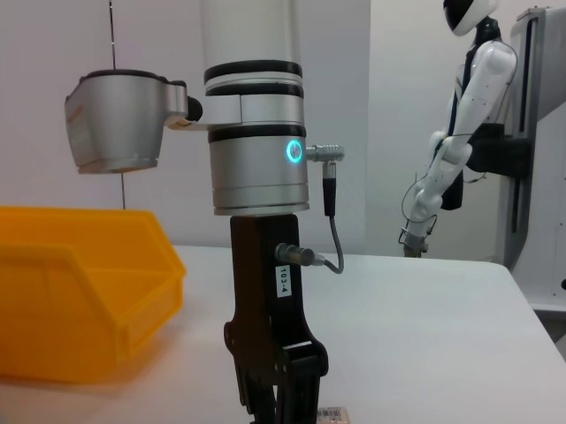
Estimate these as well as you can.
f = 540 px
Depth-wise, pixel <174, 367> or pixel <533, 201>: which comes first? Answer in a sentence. Between pixel <174, 367> and pixel <533, 201>, the one that comes first in depth is pixel <174, 367>.
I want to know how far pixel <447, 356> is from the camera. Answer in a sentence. Pixel <447, 356> has a depth from the camera of 483 millimetres.
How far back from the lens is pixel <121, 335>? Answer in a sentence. In camera coordinates, pixel <121, 335> has a depth of 410 millimetres.
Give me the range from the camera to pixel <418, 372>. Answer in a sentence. Pixel <418, 372> appears at a camera distance of 455 millimetres.
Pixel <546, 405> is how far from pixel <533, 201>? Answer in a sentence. The direct distance between pixel <533, 201> and pixel <546, 405> works out to 1590 millimetres.
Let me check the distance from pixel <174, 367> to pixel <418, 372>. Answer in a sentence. Measured in 3D, the distance from pixel <174, 367> to pixel <418, 372> is 208 millimetres.
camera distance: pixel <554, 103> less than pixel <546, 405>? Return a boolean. false
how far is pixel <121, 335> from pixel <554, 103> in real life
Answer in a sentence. The actual distance between pixel <554, 103> and pixel <121, 335> is close to 1763 millimetres.
